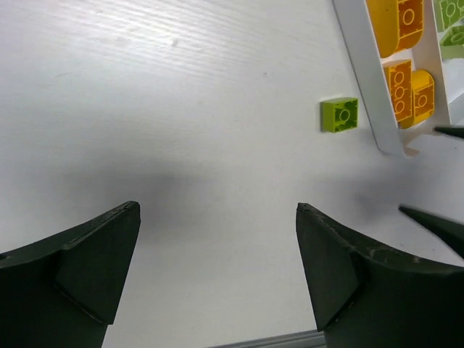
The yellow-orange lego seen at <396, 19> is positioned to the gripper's right.
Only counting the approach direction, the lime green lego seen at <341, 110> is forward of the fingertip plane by six inches.
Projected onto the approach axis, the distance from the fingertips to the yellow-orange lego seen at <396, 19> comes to eight inches.
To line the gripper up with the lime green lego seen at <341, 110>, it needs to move five inches right.
